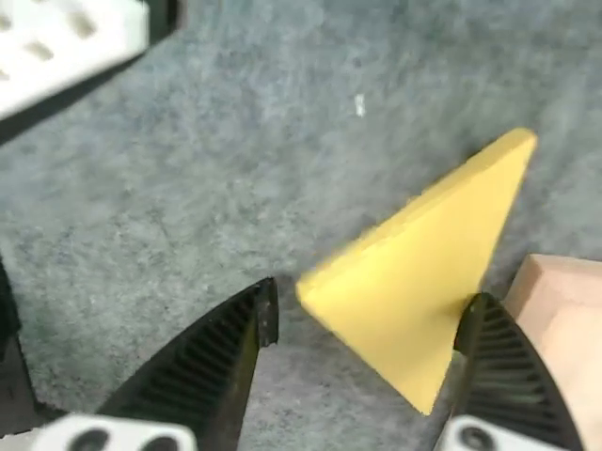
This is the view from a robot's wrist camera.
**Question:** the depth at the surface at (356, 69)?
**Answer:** Approximately 4.2 inches.

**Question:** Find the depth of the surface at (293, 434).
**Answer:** It's 6.8 inches away.

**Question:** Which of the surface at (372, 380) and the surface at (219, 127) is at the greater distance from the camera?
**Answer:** My answer is the surface at (372, 380).

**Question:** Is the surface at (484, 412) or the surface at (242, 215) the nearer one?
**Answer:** The surface at (484, 412), I think.

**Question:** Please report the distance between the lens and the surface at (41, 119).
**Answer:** 4.4 inches.

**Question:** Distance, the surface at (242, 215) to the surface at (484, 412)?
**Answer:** Somewhere around 3.1 inches.

